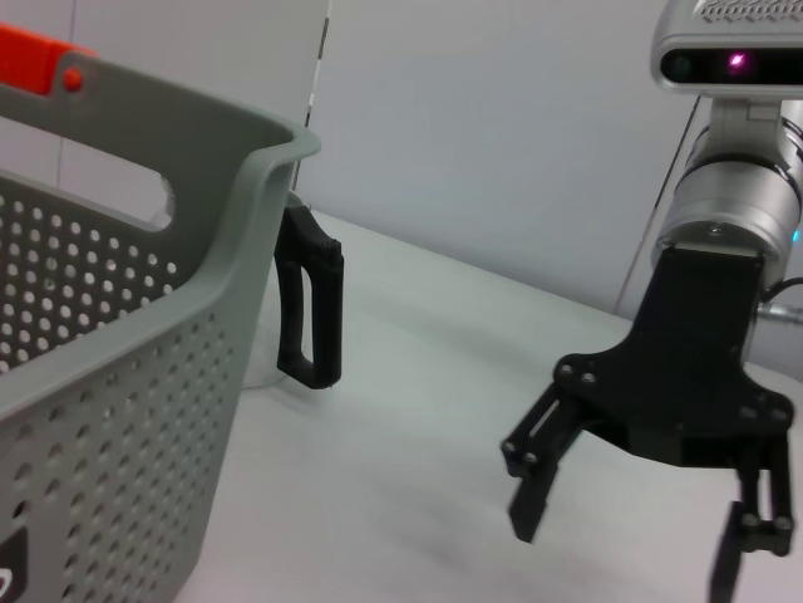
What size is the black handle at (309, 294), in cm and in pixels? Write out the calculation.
True size ≈ 10.7 cm
Edges: (309, 210), (309, 387)
Size in pixels = 387 - 210 = 177 px
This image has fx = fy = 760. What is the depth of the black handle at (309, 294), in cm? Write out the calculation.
Depth = focal length * true size / size in pixels = 760 * 10.7 / 177 = 45.9 cm
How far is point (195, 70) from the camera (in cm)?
63.6
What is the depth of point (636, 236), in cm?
81.7
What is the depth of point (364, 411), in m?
0.50
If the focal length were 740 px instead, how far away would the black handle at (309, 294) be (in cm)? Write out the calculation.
Depth = focal length * true size / size in pixels = 740 * 10.7 / 177 = 44.7 cm
